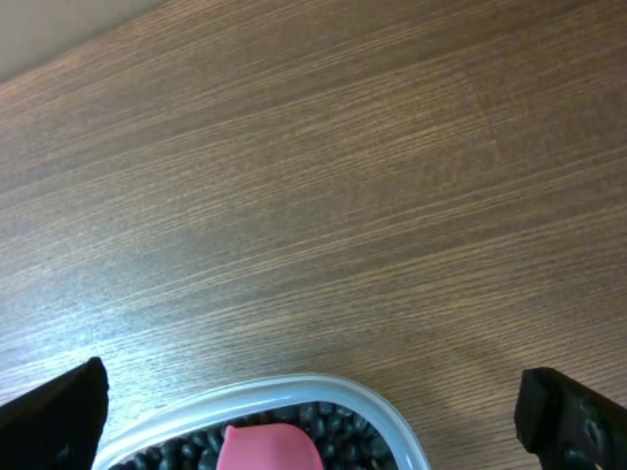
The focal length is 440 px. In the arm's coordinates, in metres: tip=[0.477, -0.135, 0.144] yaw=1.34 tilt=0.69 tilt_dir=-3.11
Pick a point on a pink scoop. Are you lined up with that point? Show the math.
Pink scoop: pixel (267, 447)
Spot straight below the gripper: (378, 354)
Offset right in the image ≈ -0.043 m
Offset up in the image ≈ -0.037 m
Image right, in the arm's axes = (cos(yaw), sin(yaw)) = (cos(1.34), sin(1.34)) = (0.229, 0.973)
Image up, in the arm's axes = (-sin(yaw), cos(yaw)) = (-0.973, 0.229)
Move = offset right * image right + offset up * image up = -0.043 * (0.229, 0.973) + (-0.037) * (-0.973, 0.229) = (0.026, -0.050) m
New position = tip + move = (0.477, -0.135) + (0.026, -0.050) = (0.503, -0.185) m
Distance to move = sqrt(0.026^2 + (-0.050)^2) = 0.056 m
Lined up (within 0.02 m)? 0.056 >= 0.02, so no
